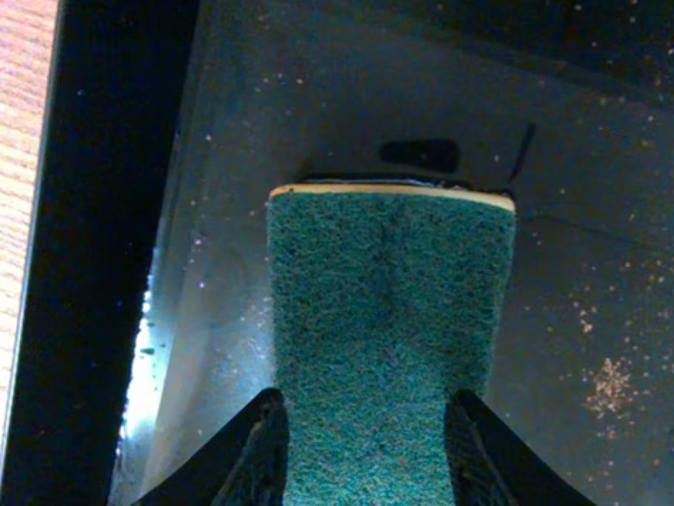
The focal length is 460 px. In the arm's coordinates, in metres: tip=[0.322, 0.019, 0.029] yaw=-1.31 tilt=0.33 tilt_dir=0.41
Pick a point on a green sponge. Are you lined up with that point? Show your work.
Green sponge: pixel (389, 321)
Going straight down, the gripper lands at: (362, 400)
Offset right in the image: about 0.006 m
Offset up in the image: about 0.018 m
Image right, in the arm's axes = (cos(yaw), sin(yaw)) = (cos(-1.31), sin(-1.31)) = (0.258, -0.966)
Image up, in the arm's axes = (-sin(yaw), cos(yaw)) = (0.966, 0.258)
Move = offset right * image right + offset up * image up = 0.006 * (0.258, -0.966) + 0.018 * (0.966, 0.258) = (0.019, -0.001) m
New position = tip + move = (0.322, 0.019) + (0.019, -0.001) = (0.341, 0.018) m
Distance to move = sqrt(0.019^2 + (-0.001)^2) = 0.019 m
Lined up (within 0.02 m)? 0.019 < 0.02, so yes
